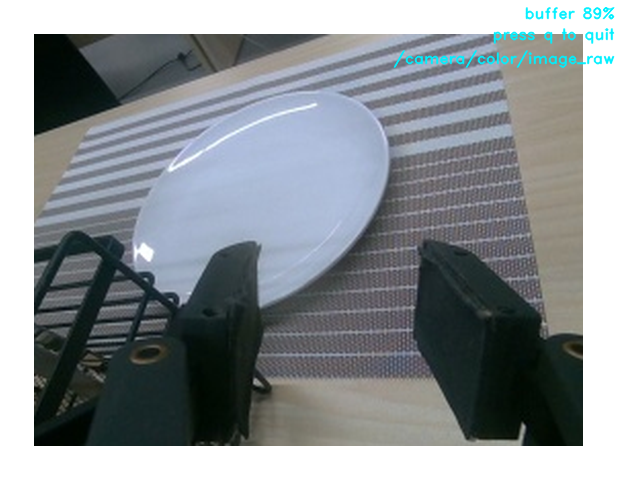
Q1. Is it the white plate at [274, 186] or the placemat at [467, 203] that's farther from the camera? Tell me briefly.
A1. The white plate, I'd say.

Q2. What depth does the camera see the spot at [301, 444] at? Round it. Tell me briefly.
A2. Estimated at 22 cm.

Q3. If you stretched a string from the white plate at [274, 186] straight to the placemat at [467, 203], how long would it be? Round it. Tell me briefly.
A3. Around 14 cm, point to point.

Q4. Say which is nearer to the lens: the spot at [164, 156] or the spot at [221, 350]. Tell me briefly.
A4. The spot at [221, 350] is closer.

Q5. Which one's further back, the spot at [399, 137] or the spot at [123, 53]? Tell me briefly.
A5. That's the spot at [123, 53].

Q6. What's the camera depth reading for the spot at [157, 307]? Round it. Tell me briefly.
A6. Roughly 31 cm from the viewpoint.

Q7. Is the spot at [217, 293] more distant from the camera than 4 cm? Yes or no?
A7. yes

